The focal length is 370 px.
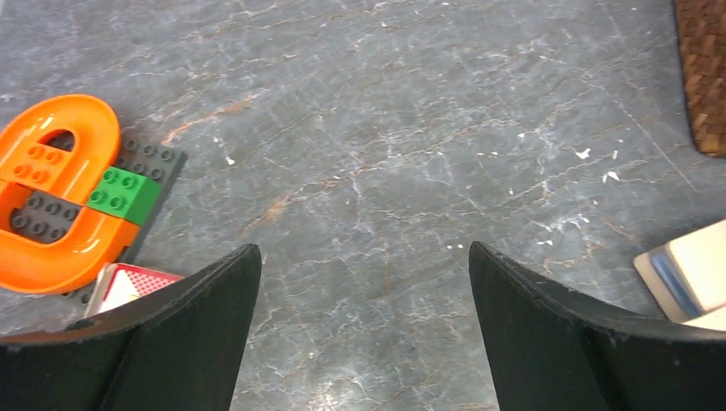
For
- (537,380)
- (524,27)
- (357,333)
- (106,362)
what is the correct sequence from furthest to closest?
(524,27) > (357,333) > (537,380) > (106,362)

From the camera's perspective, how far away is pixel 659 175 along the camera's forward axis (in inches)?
10.30

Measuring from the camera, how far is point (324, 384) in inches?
8.97

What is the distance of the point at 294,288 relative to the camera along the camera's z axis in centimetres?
24.9

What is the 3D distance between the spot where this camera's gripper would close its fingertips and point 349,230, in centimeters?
11.3

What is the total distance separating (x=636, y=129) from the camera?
0.902ft

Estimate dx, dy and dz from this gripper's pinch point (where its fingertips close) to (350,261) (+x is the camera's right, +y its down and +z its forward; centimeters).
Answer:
(-1.1, 1.9, 10.4)

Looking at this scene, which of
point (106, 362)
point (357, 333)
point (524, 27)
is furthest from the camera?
point (524, 27)

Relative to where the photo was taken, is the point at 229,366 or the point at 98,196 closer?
the point at 229,366

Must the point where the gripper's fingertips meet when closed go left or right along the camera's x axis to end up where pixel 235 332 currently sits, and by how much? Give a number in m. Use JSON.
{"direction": "left", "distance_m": 0.042}

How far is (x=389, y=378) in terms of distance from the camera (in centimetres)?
22.7

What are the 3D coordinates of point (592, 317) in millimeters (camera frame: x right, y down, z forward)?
(47, 23, 76)

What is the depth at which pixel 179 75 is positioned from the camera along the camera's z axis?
31.9 cm

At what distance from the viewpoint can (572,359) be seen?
7.5cm

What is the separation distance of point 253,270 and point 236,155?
0.172 m

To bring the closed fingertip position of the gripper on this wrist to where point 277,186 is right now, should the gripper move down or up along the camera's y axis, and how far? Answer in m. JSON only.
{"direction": "up", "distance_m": 0.034}

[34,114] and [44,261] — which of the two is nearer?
[44,261]

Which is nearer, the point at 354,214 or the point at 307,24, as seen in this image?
the point at 354,214

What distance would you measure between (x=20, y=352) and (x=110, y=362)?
0.059ft

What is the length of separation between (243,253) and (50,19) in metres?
0.395

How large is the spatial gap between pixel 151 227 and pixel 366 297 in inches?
6.61

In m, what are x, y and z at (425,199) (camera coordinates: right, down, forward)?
(0.040, -0.005, 0.266)

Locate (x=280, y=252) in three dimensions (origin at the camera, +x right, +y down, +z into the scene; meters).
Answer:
(-0.062, 0.032, 0.259)

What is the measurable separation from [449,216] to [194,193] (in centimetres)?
19.0

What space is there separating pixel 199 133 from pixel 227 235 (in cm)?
9.4

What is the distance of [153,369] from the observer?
7.5cm

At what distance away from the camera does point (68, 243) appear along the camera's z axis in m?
0.241
